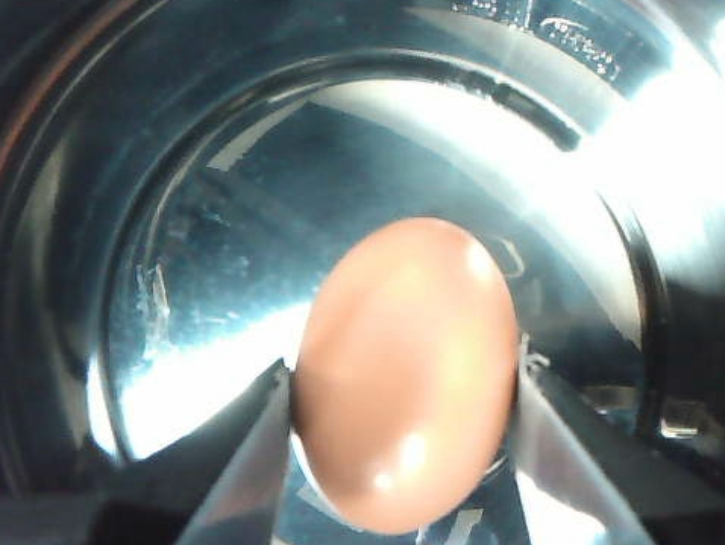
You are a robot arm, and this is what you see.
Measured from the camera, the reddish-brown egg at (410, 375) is 11.1 cm away.
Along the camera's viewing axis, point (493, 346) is 11.7 cm out.
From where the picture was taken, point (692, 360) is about 15.5 cm away.
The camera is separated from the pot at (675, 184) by 14.8 cm.
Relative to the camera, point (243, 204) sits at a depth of 18.4 cm.
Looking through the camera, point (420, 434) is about 11.0 cm away.
